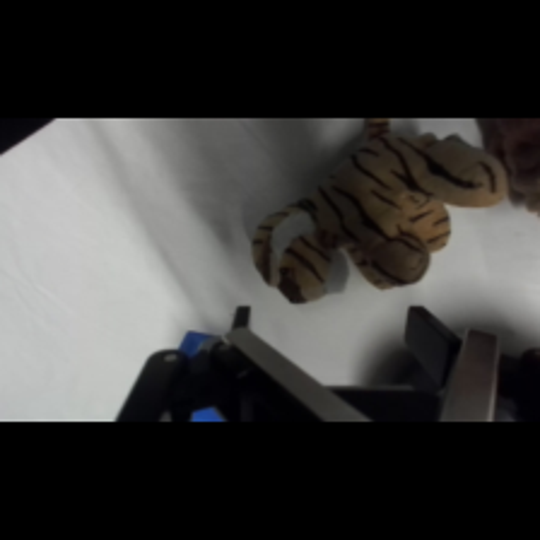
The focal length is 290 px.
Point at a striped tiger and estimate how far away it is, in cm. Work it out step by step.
Location: (384, 206)
Endpoints: (293, 300), (456, 137)
Apparent size = √((456 − 293)² + (300 − 137)²) = 231 px
Real size ≈ 12.3 cm
Distance = focal length × real size / apparent size = 290 × 12.3 / 231 = 15.4 cm
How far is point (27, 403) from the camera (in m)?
0.265
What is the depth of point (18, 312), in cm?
23.9
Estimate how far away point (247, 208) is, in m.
0.215
